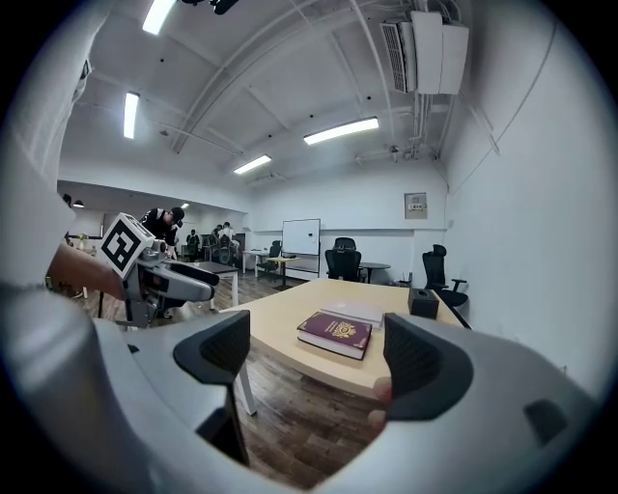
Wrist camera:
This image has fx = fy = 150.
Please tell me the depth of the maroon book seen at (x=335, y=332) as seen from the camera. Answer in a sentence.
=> From the lens, the maroon book seen at (x=335, y=332) is about 418 mm away.
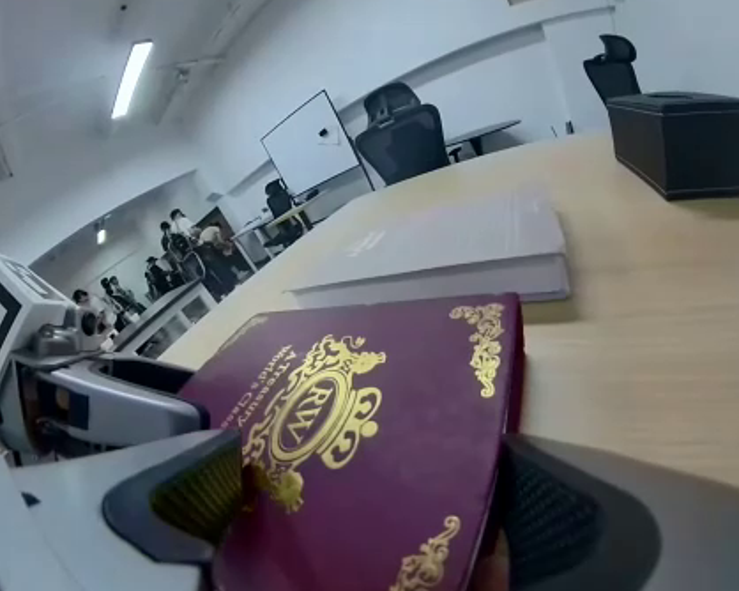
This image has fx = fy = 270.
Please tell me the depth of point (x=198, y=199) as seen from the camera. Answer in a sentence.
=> From the lens, point (x=198, y=199) is about 4590 mm away.
